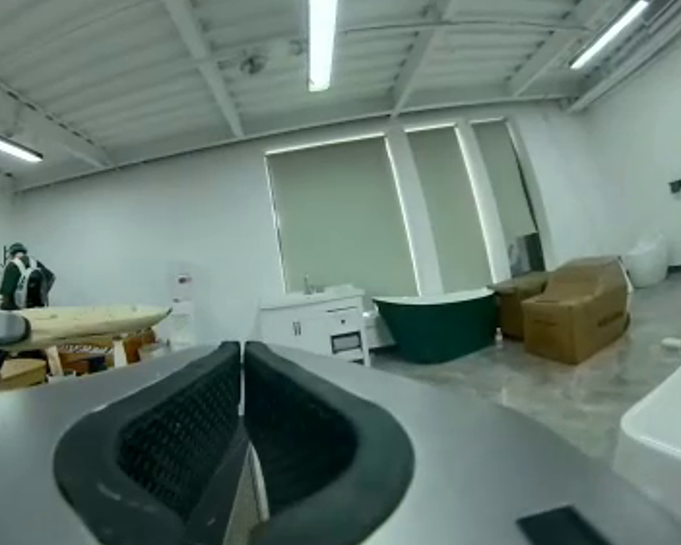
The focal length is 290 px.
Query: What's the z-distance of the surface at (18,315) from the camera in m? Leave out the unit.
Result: 0.15
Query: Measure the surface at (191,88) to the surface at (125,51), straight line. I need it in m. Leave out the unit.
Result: 0.77
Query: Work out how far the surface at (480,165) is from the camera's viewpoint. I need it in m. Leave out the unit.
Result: 3.64
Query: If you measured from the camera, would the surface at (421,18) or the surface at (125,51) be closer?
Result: surface at (125,51)
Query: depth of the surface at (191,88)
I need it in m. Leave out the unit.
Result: 2.09
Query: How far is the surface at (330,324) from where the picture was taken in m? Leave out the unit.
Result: 2.90
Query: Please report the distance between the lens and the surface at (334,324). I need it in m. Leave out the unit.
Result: 2.91
